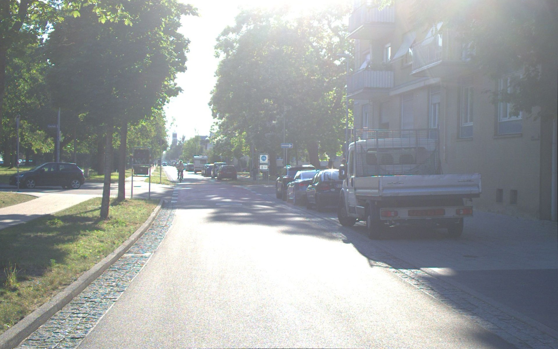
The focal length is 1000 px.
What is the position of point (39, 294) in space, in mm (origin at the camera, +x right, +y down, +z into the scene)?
(-2580, 1332, 10790)

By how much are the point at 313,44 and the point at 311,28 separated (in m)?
1.20

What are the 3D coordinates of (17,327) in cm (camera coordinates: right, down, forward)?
(-224, 135, 862)

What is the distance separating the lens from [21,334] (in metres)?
8.53

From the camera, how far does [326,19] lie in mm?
71758

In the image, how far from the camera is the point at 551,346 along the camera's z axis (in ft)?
28.9

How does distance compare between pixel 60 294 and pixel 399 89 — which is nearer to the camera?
pixel 60 294

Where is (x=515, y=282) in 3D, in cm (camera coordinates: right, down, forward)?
(325, 151, 1358)

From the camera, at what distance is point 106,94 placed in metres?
23.1

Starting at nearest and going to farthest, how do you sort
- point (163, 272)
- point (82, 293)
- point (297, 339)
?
point (297, 339) < point (82, 293) < point (163, 272)

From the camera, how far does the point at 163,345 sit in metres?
8.15

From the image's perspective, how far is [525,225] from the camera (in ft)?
80.7

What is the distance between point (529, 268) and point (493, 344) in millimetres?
7029

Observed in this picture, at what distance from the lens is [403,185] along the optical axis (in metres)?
20.0

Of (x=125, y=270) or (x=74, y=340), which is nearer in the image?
(x=74, y=340)

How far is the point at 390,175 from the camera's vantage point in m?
20.0

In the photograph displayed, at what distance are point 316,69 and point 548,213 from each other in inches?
1819

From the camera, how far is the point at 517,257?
17198mm

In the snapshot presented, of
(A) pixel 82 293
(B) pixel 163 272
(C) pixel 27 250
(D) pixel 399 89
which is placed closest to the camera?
(A) pixel 82 293

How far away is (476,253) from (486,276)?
3.70 m

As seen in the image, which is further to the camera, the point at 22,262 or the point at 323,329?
the point at 22,262

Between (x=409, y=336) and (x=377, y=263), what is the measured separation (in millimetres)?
7245

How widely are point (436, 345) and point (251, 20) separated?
233ft
